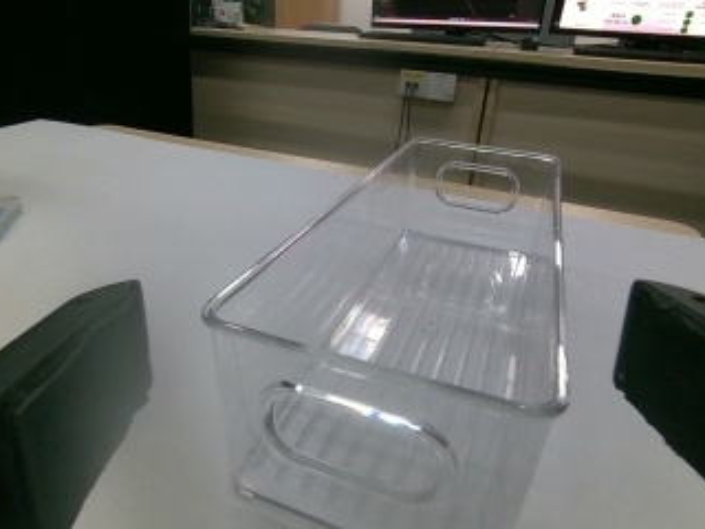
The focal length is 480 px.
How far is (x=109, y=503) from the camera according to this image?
0.538 feet

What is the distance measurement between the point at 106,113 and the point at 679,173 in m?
1.678

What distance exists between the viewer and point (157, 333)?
245 mm

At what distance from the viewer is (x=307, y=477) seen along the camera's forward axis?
0.155 metres

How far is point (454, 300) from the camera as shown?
29.0 cm

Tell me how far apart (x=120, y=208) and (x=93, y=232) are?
0.159ft

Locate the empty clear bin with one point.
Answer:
(424, 331)

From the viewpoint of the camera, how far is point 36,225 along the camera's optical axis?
0.350 meters

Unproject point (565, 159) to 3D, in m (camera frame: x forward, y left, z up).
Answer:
(1.459, -0.641, 0.316)

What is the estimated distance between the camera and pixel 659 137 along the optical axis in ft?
4.414

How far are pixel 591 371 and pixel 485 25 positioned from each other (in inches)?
67.88

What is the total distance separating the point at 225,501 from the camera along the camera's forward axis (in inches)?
6.61

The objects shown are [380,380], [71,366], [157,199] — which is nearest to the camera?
[71,366]

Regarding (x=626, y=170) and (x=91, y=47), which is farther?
(x=626, y=170)

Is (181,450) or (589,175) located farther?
(589,175)

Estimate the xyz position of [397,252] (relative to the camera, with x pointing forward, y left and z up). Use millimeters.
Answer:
(338, -32, 8)

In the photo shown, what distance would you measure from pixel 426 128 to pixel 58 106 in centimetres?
105.4

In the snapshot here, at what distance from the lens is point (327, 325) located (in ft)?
0.801
